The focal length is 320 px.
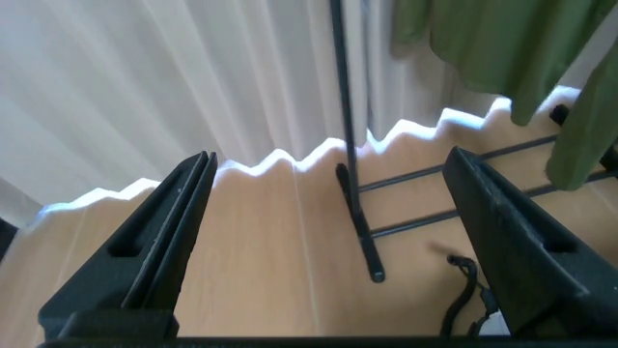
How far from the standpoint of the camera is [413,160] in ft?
3.421

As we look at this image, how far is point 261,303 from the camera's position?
86.4 cm

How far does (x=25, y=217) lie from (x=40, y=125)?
501 mm

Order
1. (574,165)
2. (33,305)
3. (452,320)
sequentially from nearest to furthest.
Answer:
(574,165) < (452,320) < (33,305)

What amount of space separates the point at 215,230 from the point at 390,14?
32.20 inches

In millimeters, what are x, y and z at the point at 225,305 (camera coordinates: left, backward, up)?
(222, -880, -382)

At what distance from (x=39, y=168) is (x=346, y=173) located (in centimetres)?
102.0

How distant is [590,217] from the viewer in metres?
0.816

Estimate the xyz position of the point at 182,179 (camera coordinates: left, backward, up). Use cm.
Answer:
(5.3, -13.7, -0.4)

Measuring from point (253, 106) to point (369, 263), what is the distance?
0.564 m

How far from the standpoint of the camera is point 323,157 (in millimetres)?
1131

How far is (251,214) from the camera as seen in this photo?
1052 mm

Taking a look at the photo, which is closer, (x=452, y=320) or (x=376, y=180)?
(x=452, y=320)

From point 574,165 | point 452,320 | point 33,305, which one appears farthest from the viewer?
point 33,305

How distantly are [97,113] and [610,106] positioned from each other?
44.40 inches

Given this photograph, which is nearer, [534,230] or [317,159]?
[534,230]

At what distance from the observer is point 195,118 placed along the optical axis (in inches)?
38.27

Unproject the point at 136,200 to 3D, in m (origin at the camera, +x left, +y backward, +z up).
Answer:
(0.630, -1.178, -0.114)

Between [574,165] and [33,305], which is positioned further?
[33,305]

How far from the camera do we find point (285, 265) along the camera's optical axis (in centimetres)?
92.0

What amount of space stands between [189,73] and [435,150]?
799mm

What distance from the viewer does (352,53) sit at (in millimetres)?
835

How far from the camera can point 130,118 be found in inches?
35.85
